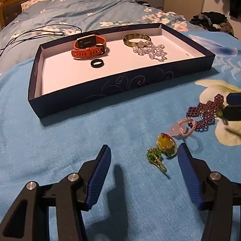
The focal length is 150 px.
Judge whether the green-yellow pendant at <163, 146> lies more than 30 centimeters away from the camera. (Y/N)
N
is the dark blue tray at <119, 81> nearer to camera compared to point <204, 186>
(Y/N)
N
